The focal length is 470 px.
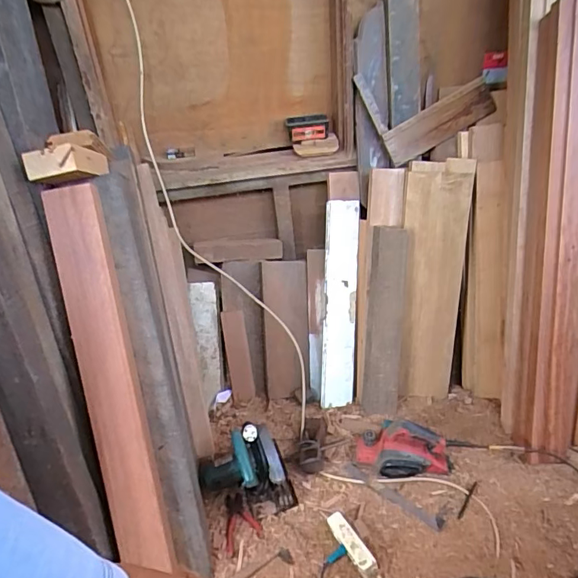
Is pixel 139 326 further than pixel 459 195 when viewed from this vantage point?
No

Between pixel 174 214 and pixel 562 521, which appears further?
pixel 174 214

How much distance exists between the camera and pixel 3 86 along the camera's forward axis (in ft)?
2.947

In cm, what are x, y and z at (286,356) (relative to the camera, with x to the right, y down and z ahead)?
(-0.9, 23.9, 164.2)

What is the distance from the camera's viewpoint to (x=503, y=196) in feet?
4.909

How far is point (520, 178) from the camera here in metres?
1.431

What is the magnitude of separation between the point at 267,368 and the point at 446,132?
101.7cm

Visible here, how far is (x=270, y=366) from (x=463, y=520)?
770 mm

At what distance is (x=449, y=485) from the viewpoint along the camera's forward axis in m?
1.303

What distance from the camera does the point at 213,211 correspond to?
5.185 feet

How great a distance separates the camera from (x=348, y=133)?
59.38 inches

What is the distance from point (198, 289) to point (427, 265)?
781 mm

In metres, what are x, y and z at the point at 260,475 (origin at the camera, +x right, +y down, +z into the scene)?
(-0.078, 0.504, 1.263)

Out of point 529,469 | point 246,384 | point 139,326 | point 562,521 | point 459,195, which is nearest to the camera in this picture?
point 139,326

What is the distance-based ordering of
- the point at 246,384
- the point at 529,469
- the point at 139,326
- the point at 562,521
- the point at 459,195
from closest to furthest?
1. the point at 139,326
2. the point at 562,521
3. the point at 529,469
4. the point at 459,195
5. the point at 246,384

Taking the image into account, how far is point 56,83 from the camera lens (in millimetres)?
1198

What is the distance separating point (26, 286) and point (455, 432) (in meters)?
1.290

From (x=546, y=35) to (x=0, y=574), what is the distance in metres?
1.737

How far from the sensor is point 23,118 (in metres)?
0.934

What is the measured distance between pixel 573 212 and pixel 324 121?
2.514ft

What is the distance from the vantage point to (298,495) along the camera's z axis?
1.314m

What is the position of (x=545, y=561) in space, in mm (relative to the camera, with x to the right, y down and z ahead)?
(611, 650, 1112)

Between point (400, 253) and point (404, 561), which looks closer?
point (404, 561)
